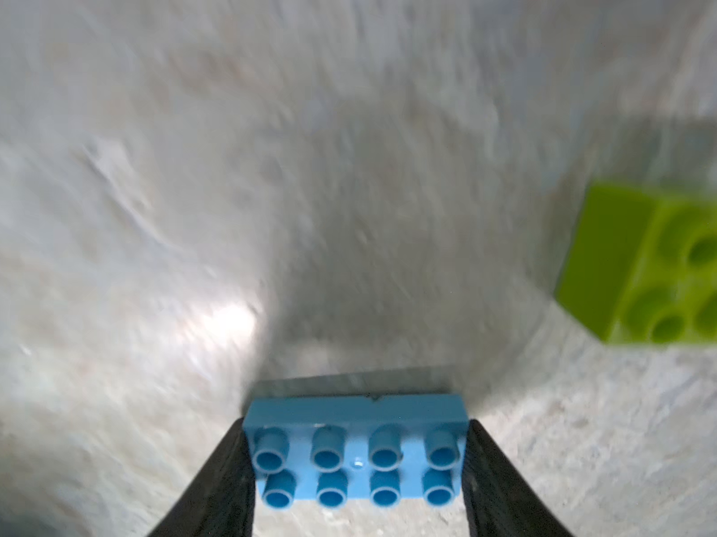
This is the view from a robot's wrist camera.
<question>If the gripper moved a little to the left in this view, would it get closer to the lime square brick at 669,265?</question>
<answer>No.</answer>
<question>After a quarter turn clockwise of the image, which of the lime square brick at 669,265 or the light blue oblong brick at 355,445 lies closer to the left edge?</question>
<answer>The light blue oblong brick.</answer>
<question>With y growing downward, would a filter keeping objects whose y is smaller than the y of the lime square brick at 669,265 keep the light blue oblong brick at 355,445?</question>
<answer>No.</answer>
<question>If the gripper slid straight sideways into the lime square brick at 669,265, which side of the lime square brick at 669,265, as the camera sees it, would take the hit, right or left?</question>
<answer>Left.</answer>
